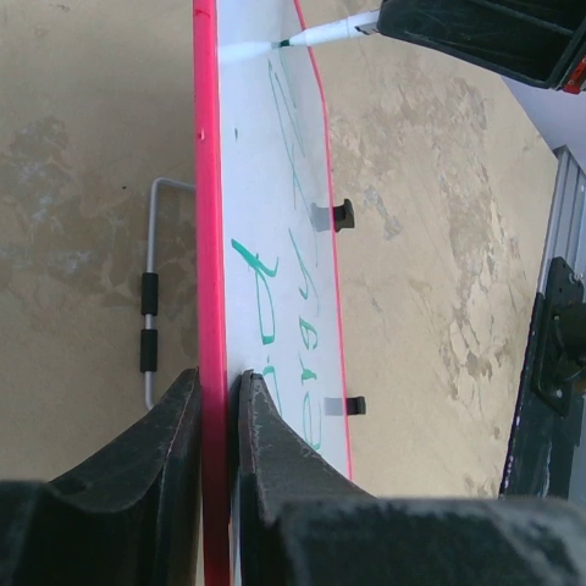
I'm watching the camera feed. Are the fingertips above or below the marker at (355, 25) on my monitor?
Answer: Below
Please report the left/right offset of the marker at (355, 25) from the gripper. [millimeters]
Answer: 57 millimetres to the right
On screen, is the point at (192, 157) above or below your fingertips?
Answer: Above
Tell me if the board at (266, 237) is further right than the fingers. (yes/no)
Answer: Yes
